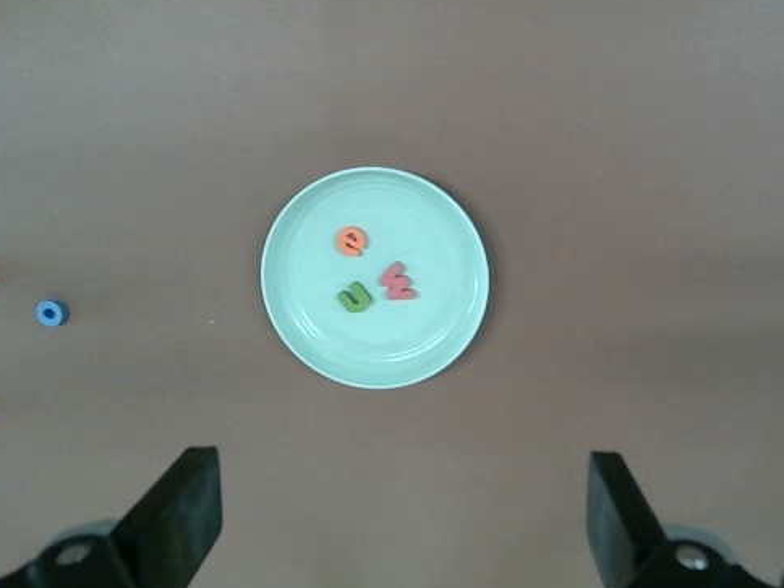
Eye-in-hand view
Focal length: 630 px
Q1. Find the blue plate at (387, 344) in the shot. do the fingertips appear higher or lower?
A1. lower

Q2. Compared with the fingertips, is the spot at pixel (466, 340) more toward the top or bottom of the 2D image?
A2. top

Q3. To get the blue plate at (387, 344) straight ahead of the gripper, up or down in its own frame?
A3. down

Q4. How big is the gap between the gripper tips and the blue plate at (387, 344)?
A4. 41.8cm

